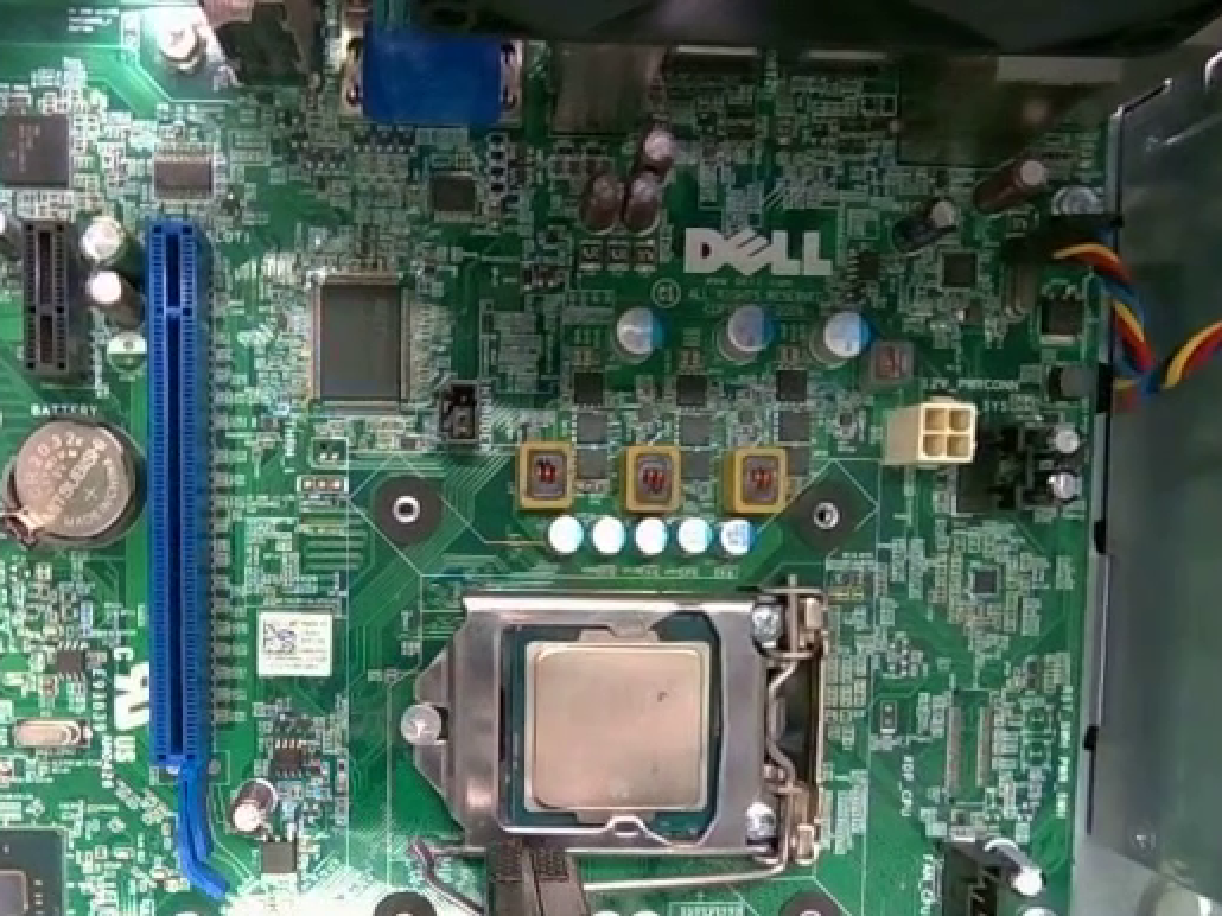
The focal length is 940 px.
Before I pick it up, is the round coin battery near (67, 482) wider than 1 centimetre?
yes
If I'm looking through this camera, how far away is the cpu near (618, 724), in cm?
Roughly 16.3 centimetres from the viewpoint.
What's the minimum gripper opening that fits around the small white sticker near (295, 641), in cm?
Somewhere near 1.3 centimetres.
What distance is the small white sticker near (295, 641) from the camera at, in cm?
Estimated at 16.6 centimetres.
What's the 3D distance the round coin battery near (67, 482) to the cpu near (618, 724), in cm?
Estimated: 10.2 centimetres.
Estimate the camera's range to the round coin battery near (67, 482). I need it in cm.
Roughly 15.7 centimetres from the viewpoint.
